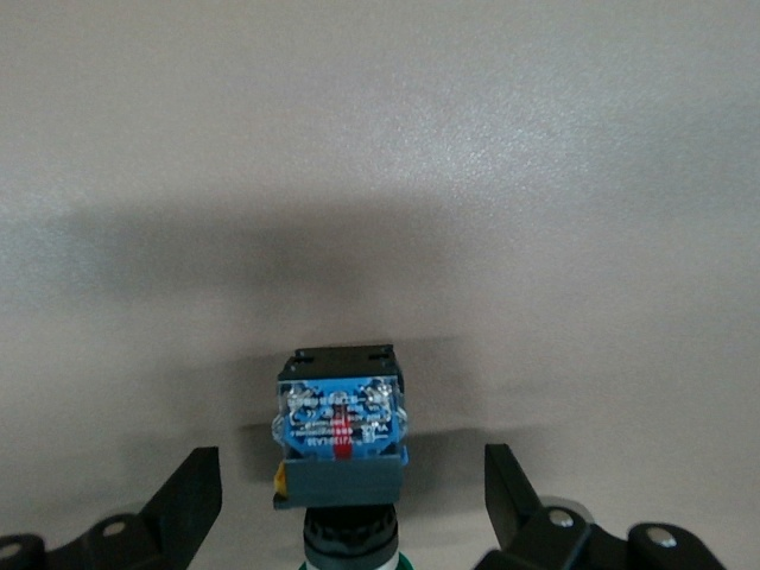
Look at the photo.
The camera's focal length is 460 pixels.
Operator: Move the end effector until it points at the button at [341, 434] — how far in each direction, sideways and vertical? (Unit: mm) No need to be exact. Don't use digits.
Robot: left by one millimetre, up by twenty-four millimetres
